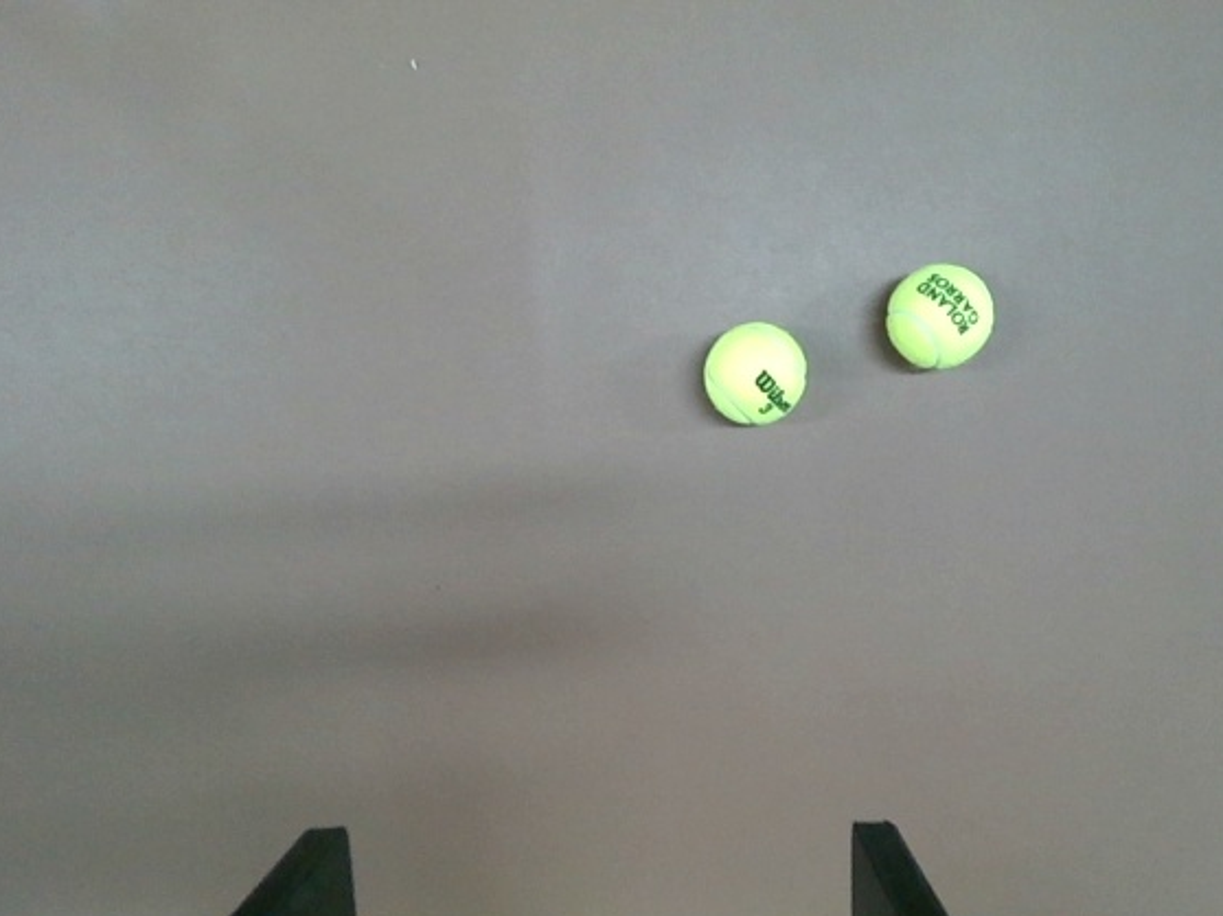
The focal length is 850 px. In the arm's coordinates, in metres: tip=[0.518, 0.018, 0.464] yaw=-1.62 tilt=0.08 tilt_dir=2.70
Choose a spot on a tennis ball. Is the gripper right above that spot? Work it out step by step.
Tennis ball: at (757, 367)
Spot straight below the gripper: (656, 490)
Gap right in the image ≈ 0.068 m
Gap up in the image ≈ 0.089 m
Image right, in the arm's axes = (cos(yaw), sin(yaw)) = (cos(-1.62), sin(-1.62)) = (-0.049, -0.999)
Image up, in the arm's axes = (-sin(yaw), cos(yaw)) = (0.999, -0.049)
Move = gap right * image right + gap up * image up = 0.068 * (-0.049, -0.999) + 0.089 * (0.999, -0.049) = (0.086, -0.072) m
Target = tip + move = (0.518, 0.018) + (0.086, -0.072) = (0.604, -0.054) m
Length of the move = sqrt(0.086^2 + (-0.072)^2) = 0.112 m
Lined up (within 0.02 m)? 0.112 >= 0.02, so no
